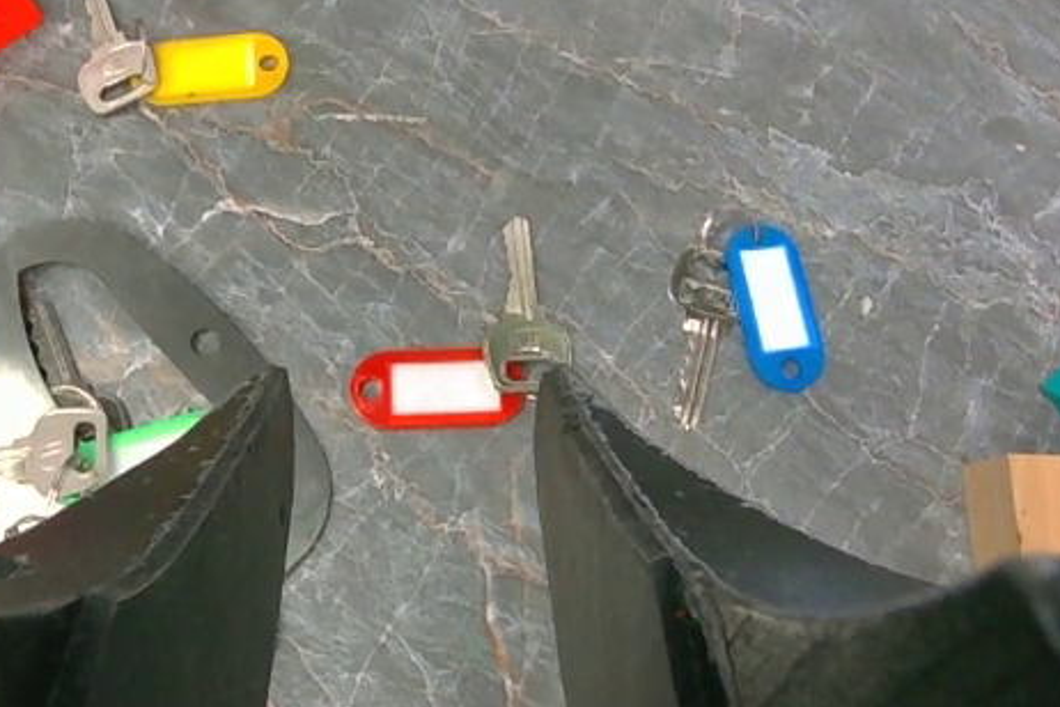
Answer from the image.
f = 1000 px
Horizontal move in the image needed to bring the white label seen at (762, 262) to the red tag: left.
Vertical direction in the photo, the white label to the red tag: down.
